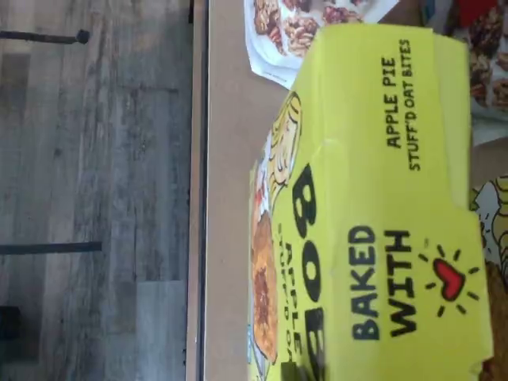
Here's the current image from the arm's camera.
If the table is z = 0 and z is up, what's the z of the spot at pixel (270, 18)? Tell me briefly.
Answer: It's 2 in up.
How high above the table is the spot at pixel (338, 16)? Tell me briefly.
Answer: It's 3 in up.
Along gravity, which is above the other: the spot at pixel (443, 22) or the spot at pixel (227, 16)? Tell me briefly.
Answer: It's the spot at pixel (443, 22).
